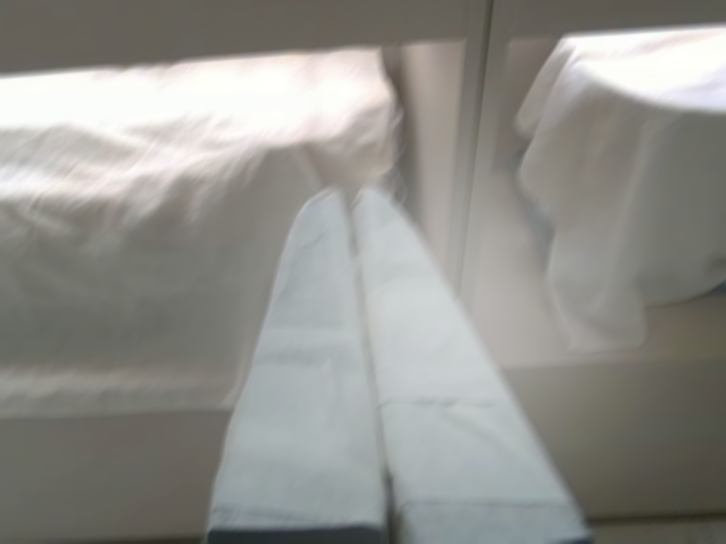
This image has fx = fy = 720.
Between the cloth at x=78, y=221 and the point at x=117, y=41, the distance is 303 millimeters.
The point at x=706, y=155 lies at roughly 740 millimeters from the camera.
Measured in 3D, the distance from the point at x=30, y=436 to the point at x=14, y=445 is 33 millimeters.
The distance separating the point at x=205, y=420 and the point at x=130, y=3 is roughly 512 millimeters.
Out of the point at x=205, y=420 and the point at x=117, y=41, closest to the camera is the point at x=117, y=41.
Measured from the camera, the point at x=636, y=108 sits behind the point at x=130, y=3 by 272 millimeters.
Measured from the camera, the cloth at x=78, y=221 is 735 millimeters away.
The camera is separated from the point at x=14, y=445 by 843 millimeters.
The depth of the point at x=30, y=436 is 830 millimeters.
